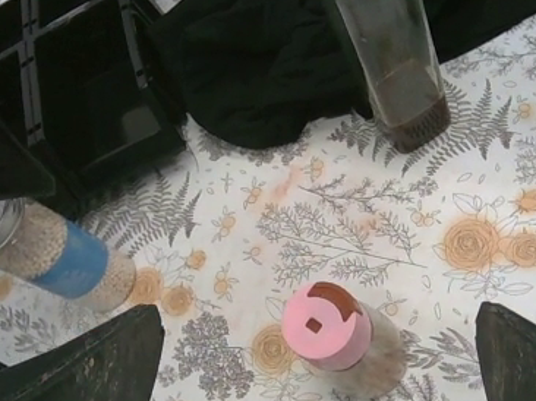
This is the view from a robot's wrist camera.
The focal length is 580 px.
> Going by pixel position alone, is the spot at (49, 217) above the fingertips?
Yes.
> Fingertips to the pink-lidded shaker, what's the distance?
The gap is 18.0 centimeters.
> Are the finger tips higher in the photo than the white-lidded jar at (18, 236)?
No.
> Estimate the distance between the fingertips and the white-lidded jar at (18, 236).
Distance is 34.1 centimeters.
